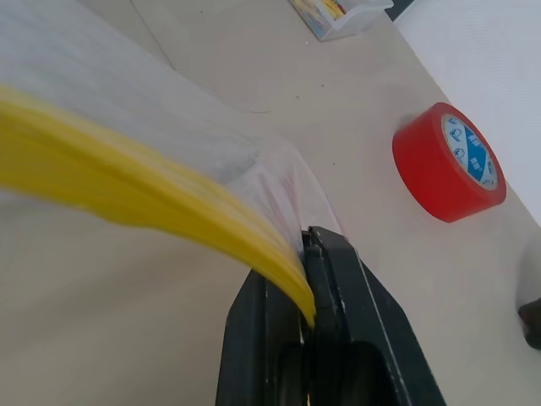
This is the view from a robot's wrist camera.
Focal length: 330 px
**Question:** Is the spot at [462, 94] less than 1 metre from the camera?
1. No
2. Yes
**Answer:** 2

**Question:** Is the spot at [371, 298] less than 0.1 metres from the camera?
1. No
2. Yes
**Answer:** 2

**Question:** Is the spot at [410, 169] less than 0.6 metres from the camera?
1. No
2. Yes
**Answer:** 2

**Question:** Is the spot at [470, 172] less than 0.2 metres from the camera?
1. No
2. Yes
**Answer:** 1

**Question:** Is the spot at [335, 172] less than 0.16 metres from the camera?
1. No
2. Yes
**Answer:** 1

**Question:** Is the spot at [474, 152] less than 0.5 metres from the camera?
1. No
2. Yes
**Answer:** 2

